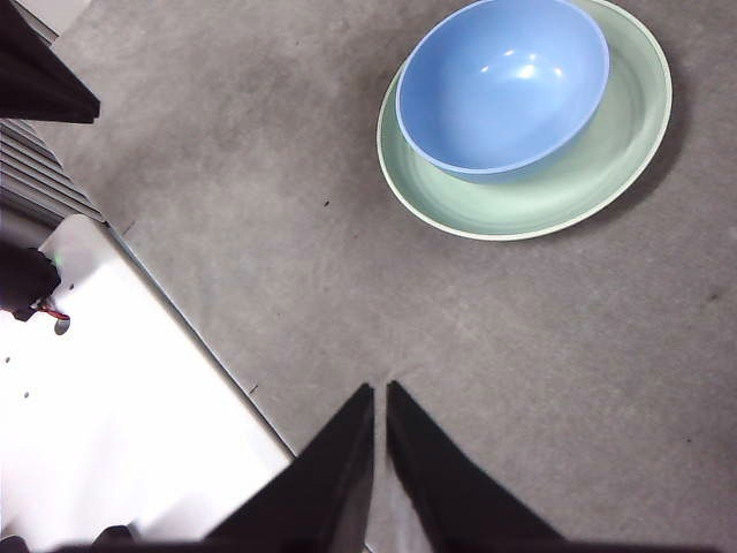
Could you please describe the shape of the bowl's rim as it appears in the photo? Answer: Rounded, like an oval
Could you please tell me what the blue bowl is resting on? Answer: The blue bowl is resting on a pale green plate.
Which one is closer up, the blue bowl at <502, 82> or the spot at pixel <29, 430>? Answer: the blue bowl at <502, 82>
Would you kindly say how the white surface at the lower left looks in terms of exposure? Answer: Very bright and overexposed
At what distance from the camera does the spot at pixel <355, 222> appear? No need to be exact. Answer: 16 inches
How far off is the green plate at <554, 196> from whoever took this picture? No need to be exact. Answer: 14 inches
